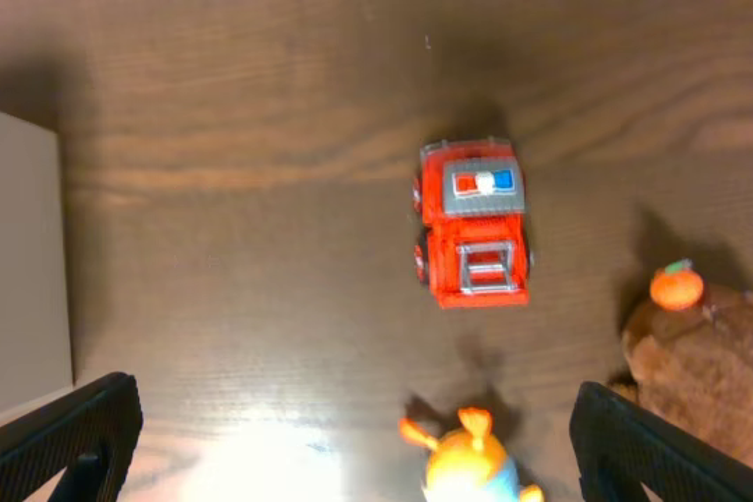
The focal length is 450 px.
the red toy truck horizontal offset from tool tip = Right by 7 centimeters
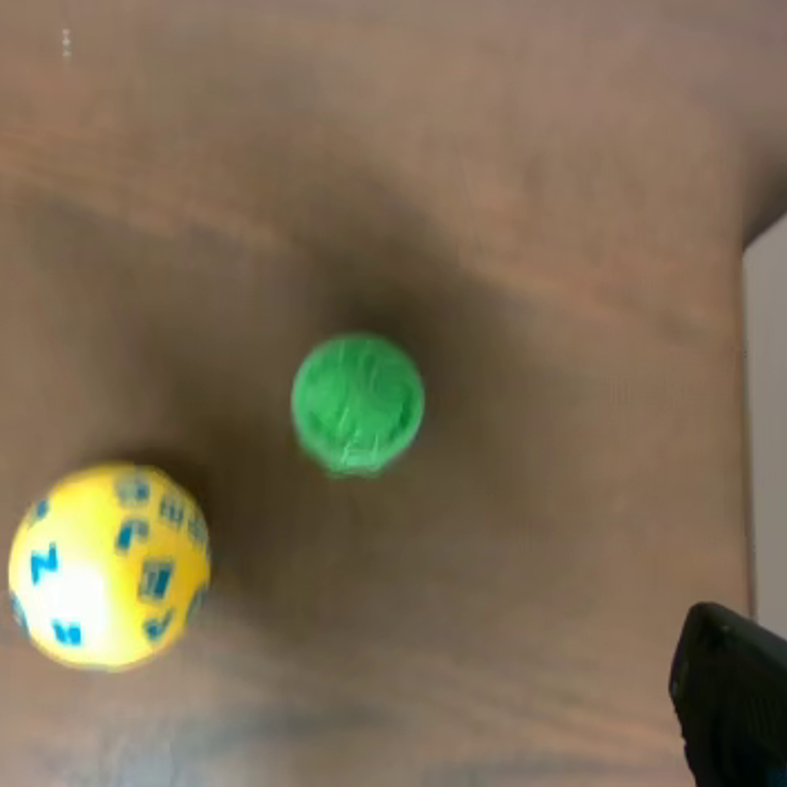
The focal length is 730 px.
the yellow ball horizontal offset from tool tip = Left by 6 centimeters
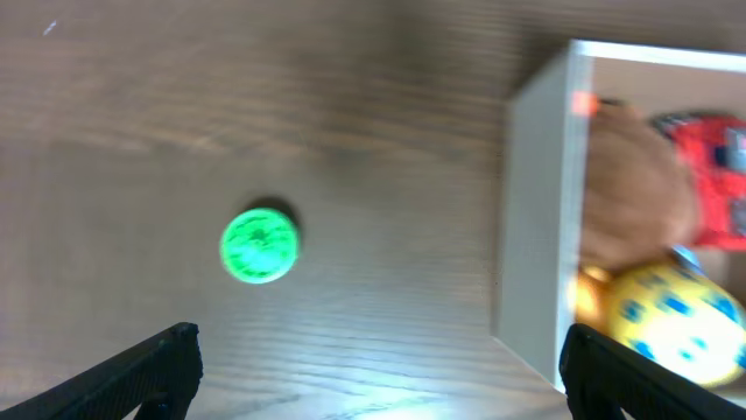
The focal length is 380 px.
the yellow ball horizontal offset from tool tip = Right by 16 centimeters
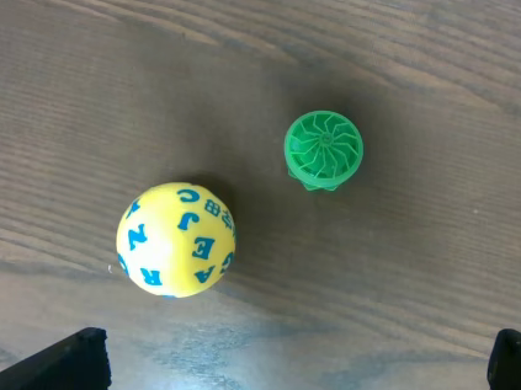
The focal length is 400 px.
the green toy horizontal offset from tool tip = Right by 2 centimeters
